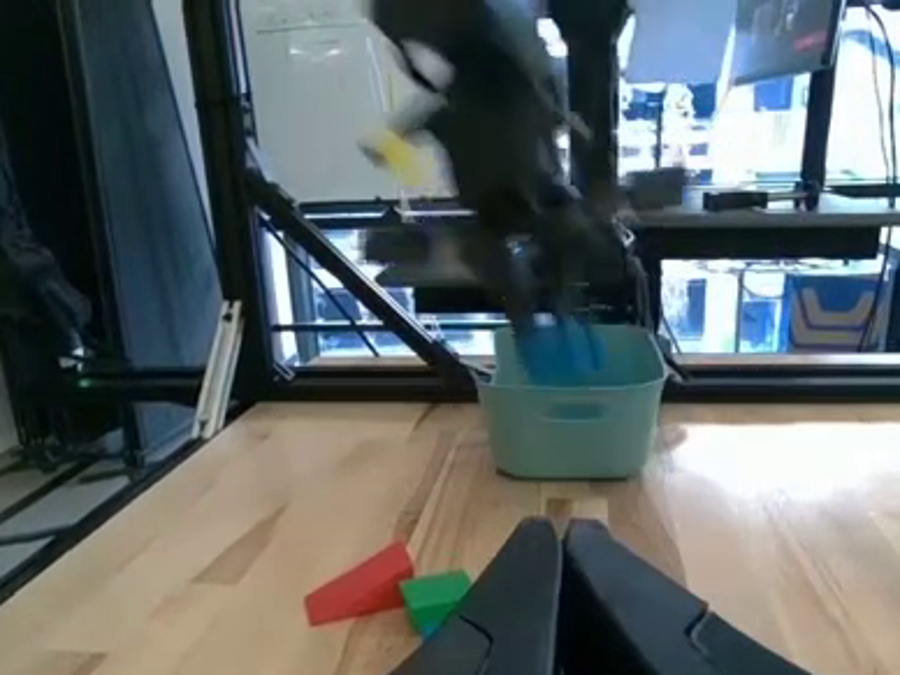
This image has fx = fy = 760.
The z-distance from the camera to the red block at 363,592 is 426 millimetres.
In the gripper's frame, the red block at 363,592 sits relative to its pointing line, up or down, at 185 millimetres down.
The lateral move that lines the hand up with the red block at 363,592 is 84 millimetres to the left.
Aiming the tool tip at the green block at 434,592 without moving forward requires 42 millimetres to the left and 175 millimetres down.
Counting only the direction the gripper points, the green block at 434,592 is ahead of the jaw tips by 254 millimetres.
